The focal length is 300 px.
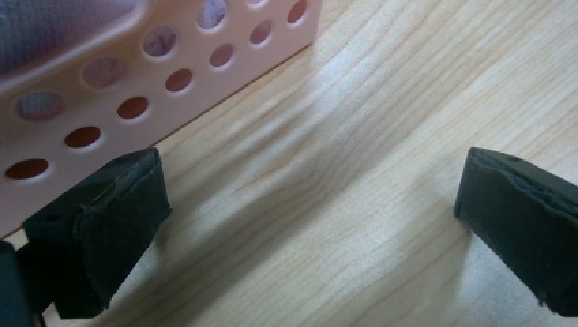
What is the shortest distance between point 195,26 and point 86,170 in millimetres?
50

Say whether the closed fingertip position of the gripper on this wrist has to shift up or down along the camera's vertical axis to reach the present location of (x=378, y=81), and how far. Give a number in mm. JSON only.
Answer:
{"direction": "up", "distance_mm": 38}

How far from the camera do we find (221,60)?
0.304 feet

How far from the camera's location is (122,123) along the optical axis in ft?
0.27

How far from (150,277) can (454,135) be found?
0.361 ft

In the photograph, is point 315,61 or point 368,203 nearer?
point 368,203

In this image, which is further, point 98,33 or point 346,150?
point 346,150

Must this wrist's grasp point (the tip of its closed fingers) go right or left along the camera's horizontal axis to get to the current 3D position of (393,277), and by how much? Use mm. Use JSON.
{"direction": "right", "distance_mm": 20}

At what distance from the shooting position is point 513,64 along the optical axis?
0.383 feet

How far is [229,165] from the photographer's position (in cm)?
9.9

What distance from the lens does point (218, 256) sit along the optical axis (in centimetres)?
8.8

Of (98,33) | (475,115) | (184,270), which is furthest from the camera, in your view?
(475,115)

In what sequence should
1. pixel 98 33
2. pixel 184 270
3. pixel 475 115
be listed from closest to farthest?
1. pixel 98 33
2. pixel 184 270
3. pixel 475 115

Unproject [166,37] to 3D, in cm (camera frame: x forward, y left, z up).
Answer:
(7.6, 3.1, 3.2)

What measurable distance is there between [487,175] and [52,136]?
107 mm

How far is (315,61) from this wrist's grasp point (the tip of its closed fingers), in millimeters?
47

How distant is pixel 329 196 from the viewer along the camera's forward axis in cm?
9.5

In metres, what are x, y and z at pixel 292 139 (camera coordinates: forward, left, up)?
(0.103, -0.002, 0.008)

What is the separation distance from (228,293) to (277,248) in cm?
1.9

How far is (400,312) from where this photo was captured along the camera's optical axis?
3.24 inches

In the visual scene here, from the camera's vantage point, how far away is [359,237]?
0.09 meters

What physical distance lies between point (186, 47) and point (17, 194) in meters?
0.06

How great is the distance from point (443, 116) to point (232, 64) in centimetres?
7.7

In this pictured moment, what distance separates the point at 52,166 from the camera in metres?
0.08

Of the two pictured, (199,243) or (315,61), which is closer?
(199,243)

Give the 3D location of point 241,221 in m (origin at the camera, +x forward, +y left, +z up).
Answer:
(0.092, 0.014, -0.018)

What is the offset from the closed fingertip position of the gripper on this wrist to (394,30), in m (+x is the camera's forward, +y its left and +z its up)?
(0.011, -0.034, 0.062)
